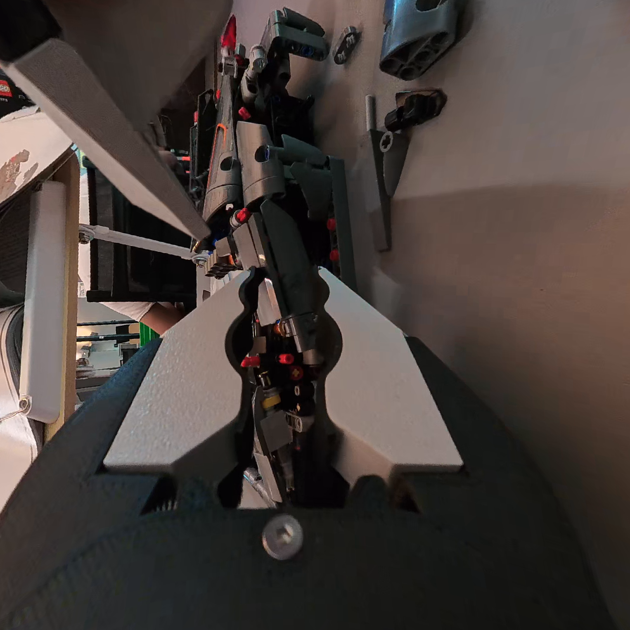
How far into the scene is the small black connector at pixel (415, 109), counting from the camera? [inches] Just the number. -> 4.6
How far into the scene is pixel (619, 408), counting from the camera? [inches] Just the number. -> 3.2
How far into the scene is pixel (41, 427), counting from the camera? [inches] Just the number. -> 9.9
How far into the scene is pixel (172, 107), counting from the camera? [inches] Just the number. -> 17.5
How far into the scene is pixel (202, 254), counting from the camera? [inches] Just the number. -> 15.7
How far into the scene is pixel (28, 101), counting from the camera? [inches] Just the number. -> 15.1
